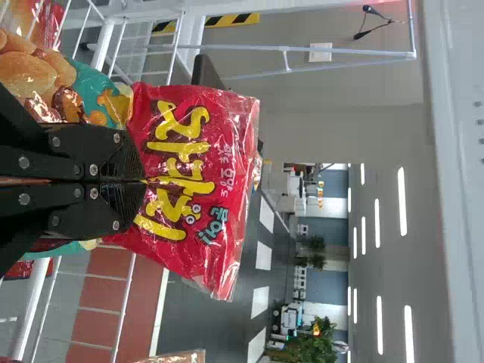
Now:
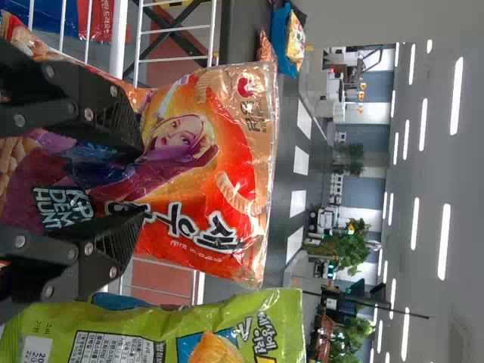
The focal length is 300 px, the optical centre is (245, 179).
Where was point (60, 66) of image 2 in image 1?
on the gripper
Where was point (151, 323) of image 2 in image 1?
out of view
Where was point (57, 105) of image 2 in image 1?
on the gripper
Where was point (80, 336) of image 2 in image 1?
out of view
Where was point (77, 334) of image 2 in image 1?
out of view
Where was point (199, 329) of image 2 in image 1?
out of view
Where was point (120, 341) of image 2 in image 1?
out of view
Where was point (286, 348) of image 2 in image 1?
out of view
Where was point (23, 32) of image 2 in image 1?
out of view
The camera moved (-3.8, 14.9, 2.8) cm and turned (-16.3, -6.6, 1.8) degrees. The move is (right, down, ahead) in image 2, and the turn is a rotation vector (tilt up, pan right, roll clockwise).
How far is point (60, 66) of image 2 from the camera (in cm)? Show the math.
In image 1: it moves with the camera, so can't triangulate
Depth ~ 10.6 cm
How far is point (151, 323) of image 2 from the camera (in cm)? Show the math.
In image 1: out of view, so can't triangulate
Depth ~ 20.7 cm
